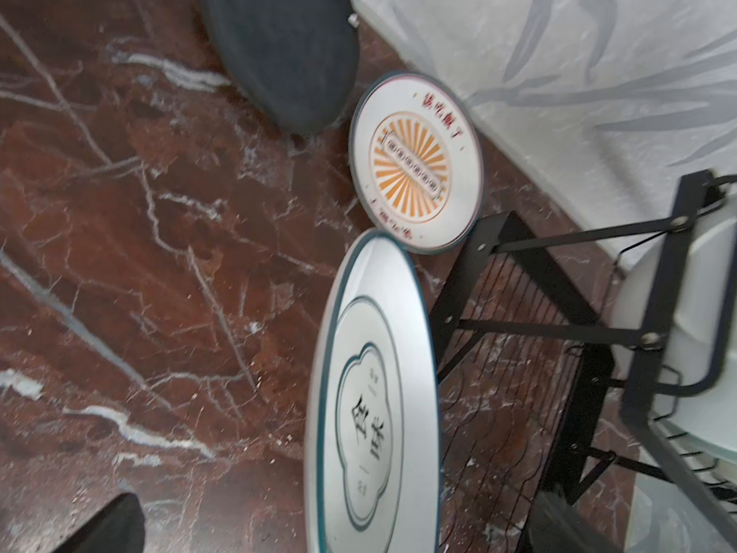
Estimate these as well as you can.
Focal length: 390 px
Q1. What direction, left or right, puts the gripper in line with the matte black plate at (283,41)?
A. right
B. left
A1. B. left

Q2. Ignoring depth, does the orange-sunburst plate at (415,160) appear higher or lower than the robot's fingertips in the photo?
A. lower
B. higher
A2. B. higher

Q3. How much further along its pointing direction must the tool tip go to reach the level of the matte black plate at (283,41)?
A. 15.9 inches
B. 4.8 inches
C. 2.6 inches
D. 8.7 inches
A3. A. 15.9 inches

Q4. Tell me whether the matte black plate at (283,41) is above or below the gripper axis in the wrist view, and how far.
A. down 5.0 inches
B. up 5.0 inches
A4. B. up 5.0 inches

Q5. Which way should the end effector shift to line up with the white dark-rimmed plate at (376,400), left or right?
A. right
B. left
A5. A. right

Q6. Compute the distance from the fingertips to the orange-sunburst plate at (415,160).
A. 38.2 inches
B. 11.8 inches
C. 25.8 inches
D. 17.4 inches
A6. D. 17.4 inches

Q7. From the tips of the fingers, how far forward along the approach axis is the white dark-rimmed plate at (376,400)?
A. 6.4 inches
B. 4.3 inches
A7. B. 4.3 inches

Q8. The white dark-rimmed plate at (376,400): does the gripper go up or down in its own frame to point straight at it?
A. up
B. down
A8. B. down

